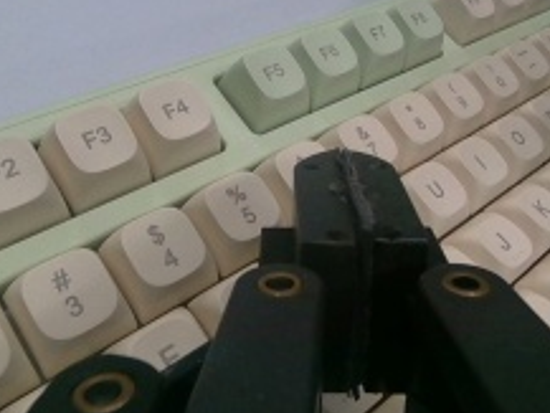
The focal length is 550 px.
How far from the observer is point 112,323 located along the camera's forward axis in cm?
9.8

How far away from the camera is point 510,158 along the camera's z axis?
0.150 meters

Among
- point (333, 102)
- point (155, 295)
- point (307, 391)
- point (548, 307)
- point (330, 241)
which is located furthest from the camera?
point (333, 102)

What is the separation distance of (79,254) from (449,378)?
67mm

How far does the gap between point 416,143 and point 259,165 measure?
0.043 metres

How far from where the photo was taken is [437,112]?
5.75 inches

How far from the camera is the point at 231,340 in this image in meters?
0.063

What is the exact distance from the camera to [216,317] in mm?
105

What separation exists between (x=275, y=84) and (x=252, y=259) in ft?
0.150

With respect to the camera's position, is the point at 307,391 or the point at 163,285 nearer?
the point at 307,391

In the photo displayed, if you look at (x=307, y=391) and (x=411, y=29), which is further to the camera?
(x=411, y=29)

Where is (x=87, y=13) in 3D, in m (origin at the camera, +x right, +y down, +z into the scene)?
(-0.065, -0.067, 0.189)

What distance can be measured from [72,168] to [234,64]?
0.165 ft

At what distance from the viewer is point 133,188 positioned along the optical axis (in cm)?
11.8

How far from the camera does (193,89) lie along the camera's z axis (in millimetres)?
125

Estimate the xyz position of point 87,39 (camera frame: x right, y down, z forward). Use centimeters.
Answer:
(-6.2, -5.6, 18.2)

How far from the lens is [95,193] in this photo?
4.38 inches

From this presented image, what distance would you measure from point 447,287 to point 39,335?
0.066 meters

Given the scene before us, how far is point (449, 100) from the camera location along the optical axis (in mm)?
150

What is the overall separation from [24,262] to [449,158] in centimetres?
10.3

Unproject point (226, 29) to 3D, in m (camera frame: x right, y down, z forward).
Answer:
(-0.018, -0.065, 0.201)

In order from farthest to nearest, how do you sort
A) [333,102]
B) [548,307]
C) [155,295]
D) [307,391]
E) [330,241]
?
[333,102] > [548,307] > [155,295] > [330,241] > [307,391]

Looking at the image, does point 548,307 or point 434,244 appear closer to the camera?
point 434,244
